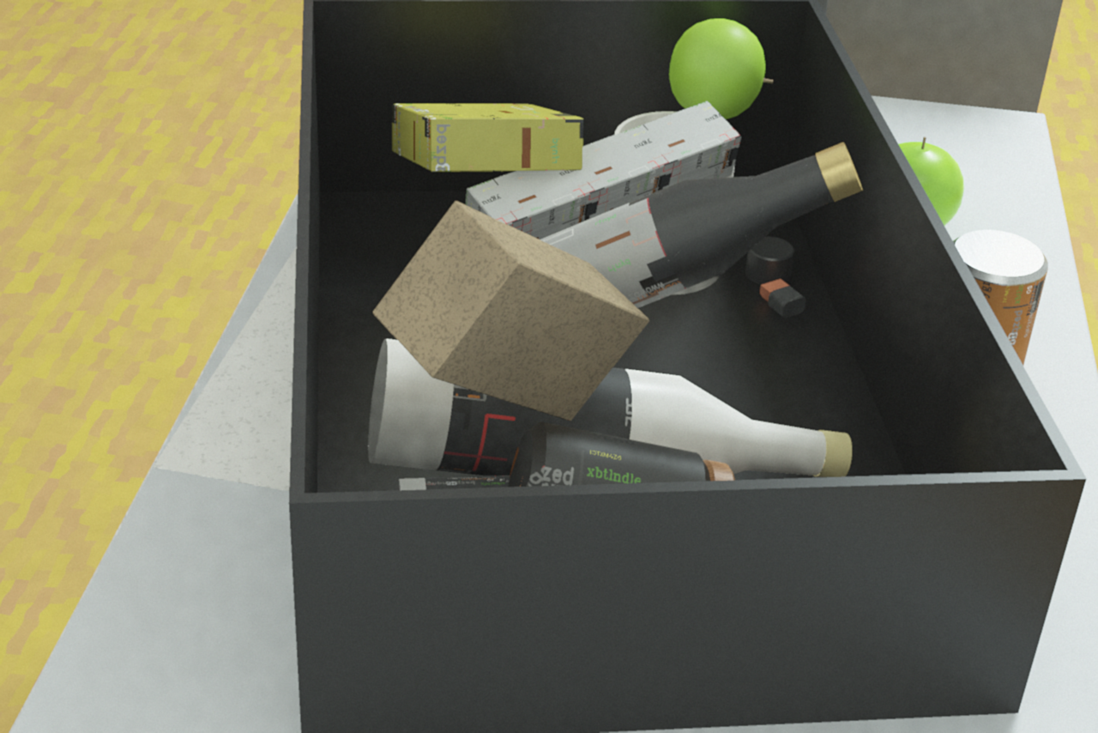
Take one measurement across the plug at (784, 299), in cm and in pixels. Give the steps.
Real size ≈ 3.4 cm
Edge pixels: (765, 284), (800, 312)
Apparent size = √((800 - 765)² + (312 - 284)²) = 45 px
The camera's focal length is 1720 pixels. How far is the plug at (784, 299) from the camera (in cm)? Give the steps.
Depth = focal length × real size / apparent size = 1720 × 3.4 / 45 = 130.0 cm
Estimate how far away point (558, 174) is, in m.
1.169
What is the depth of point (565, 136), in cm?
116.5
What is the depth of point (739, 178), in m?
1.007
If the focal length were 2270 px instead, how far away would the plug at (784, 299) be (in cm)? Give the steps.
Depth = focal length × real size / apparent size = 2270 × 3.4 / 45 = 171.5 cm
